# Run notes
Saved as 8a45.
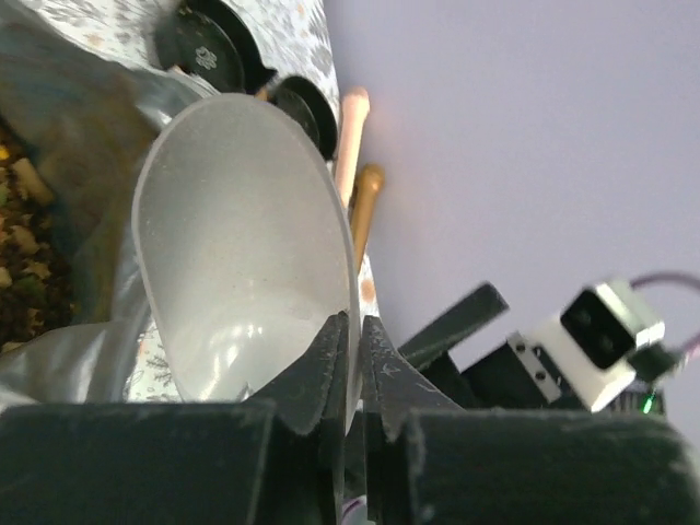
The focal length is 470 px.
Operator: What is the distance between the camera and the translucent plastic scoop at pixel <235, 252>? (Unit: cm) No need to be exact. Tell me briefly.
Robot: It's roughly 16 centimetres from the lens.
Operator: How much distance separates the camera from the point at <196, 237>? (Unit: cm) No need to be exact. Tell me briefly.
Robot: 16 centimetres, roughly.
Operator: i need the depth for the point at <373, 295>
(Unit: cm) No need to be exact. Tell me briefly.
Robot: Approximately 83 centimetres.
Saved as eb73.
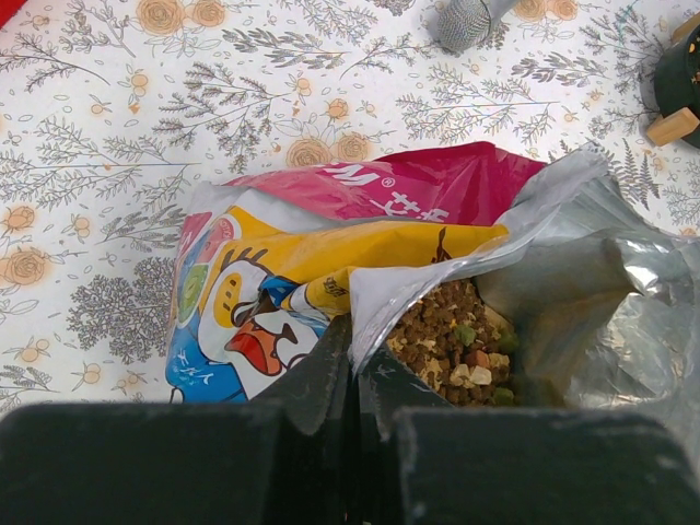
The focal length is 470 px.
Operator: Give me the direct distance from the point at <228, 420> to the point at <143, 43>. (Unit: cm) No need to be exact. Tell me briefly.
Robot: About 46 centimetres.
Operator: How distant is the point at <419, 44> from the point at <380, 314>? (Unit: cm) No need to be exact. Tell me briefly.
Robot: The distance is about 41 centimetres.
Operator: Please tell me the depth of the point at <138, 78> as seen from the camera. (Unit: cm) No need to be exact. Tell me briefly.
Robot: 40 centimetres, roughly.
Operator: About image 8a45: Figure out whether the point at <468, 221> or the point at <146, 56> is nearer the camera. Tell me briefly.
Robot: Going with the point at <146, 56>.
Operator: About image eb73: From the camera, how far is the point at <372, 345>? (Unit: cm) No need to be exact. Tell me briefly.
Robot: Close to 11 centimetres.
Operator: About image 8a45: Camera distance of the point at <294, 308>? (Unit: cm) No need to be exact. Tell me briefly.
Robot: Roughly 16 centimetres.
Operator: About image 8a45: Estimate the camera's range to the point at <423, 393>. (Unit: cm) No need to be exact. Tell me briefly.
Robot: 9 centimetres.
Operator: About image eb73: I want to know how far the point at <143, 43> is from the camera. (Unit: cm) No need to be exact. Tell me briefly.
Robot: Somewhere near 41 centimetres.
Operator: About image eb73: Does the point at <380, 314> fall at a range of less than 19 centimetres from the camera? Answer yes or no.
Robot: yes
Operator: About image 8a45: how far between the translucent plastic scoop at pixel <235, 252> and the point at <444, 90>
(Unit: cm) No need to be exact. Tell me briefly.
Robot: Estimated: 69 centimetres.
